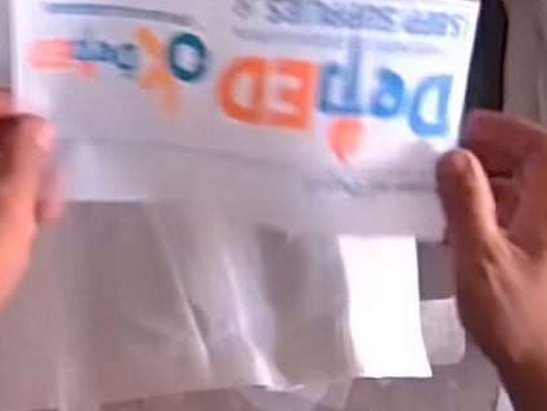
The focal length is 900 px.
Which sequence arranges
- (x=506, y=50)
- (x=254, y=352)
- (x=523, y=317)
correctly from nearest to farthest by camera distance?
(x=523, y=317)
(x=254, y=352)
(x=506, y=50)

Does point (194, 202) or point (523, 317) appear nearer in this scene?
point (523, 317)

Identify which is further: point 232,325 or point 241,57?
point 232,325

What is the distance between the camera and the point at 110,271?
55.1cm

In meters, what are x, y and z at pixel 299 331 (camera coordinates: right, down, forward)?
(0.016, 0.079, 0.557)

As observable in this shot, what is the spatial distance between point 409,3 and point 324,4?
4.5 centimetres

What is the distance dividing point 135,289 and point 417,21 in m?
0.229

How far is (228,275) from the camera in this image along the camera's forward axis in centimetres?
56.4

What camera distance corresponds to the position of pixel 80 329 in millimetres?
541

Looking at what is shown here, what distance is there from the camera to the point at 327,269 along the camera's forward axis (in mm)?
573

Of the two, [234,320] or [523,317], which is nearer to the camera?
[523,317]

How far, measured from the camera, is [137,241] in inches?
21.91

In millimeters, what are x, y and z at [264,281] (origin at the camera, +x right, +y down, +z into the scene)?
(-6, 48, 564)

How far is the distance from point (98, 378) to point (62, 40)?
8.01 inches

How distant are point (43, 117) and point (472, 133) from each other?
0.230 metres

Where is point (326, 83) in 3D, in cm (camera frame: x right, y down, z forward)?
(2.5, -5.9, 45.4)

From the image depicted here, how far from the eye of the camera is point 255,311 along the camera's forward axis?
559 mm

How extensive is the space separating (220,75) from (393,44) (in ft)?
0.284

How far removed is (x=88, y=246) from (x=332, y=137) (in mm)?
180

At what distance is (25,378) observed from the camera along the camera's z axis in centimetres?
52.7

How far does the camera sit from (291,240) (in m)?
0.568

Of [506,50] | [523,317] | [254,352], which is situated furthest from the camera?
[506,50]

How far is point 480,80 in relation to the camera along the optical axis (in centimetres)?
78.1
